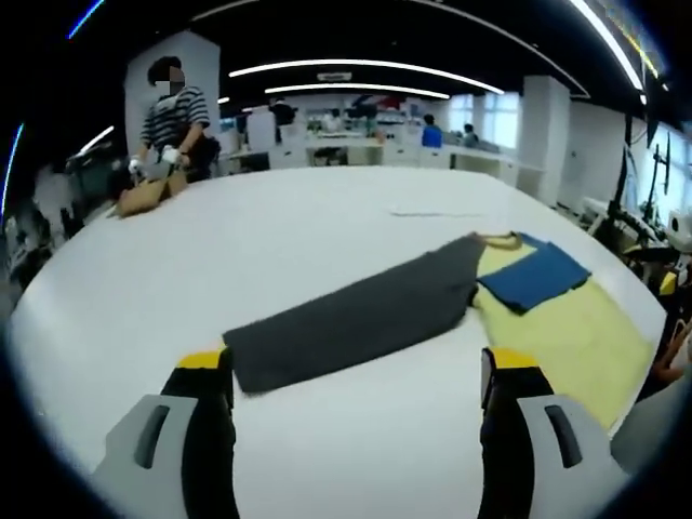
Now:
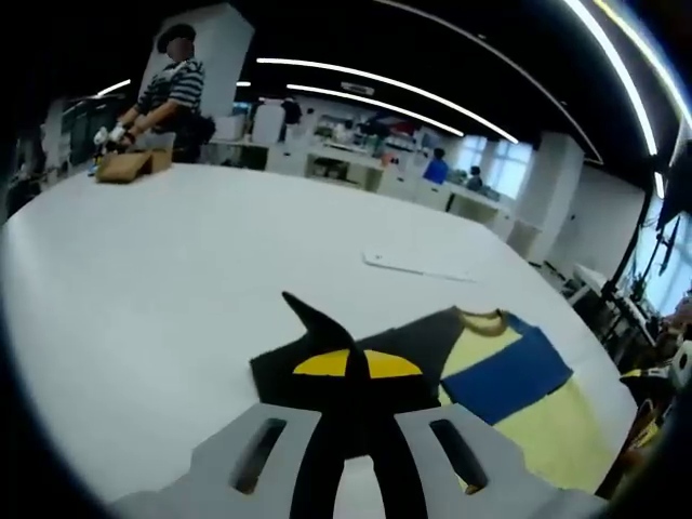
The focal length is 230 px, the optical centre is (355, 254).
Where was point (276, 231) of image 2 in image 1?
[310, 208]
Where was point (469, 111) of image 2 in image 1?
[450, 73]
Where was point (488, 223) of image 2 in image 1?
[493, 173]
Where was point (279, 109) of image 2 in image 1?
[269, 114]
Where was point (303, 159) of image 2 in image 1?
[303, 154]
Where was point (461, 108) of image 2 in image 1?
[441, 72]
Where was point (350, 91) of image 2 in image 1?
[328, 80]
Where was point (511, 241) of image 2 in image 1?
[520, 187]
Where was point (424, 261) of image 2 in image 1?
[440, 206]
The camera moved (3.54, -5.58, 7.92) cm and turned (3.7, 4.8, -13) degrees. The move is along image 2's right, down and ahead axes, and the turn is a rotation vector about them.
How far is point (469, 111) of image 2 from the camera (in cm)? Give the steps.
Match in image 1: (450, 73)
Lens distortion: too large to triangulate
Depth ≈ 412.0 cm
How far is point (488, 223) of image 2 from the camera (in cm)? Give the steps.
Match in image 1: (493, 173)
Lens distortion: too large to triangulate
Depth ≈ 267.0 cm
